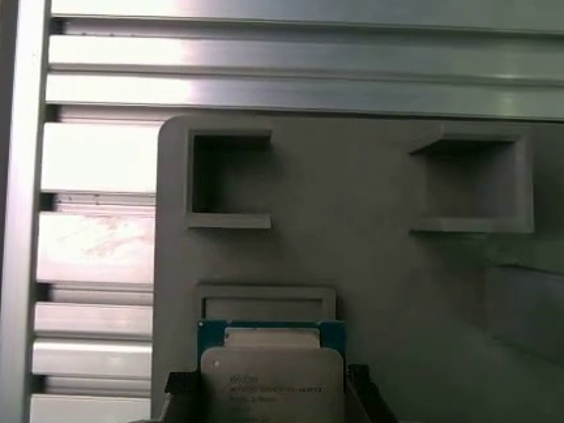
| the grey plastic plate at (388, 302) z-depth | 22.6 centimeters |
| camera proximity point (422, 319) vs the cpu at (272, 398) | the cpu at (272, 398) |
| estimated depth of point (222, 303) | 21.0 centimeters |
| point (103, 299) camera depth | 22.5 centimeters |
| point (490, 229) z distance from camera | 19.0 centimeters |
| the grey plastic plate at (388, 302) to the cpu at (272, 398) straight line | 8.8 centimeters |
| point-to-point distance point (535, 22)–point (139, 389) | 24.2 centimeters |
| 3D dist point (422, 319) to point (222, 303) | 8.6 centimeters |
